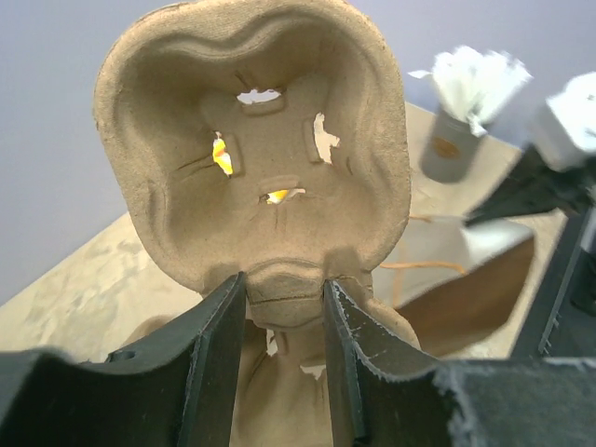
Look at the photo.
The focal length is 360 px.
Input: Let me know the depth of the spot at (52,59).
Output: Looks like 19.5 inches.
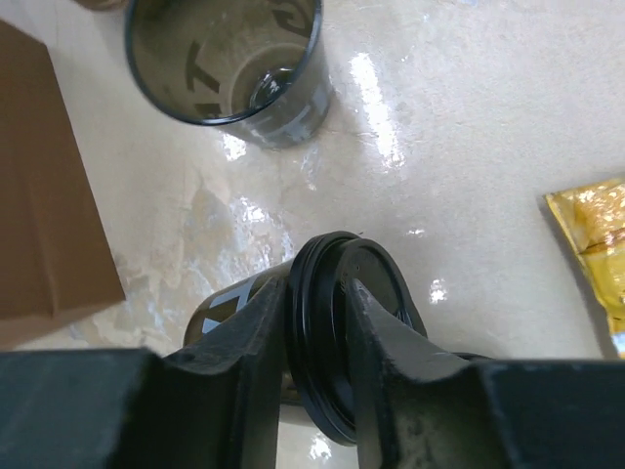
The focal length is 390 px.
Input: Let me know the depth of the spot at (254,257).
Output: Looks like 9.8 inches.
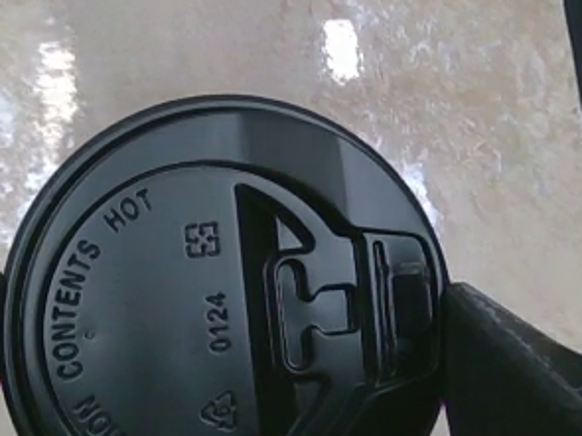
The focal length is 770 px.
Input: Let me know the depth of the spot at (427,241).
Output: Looks like 5.7 inches.
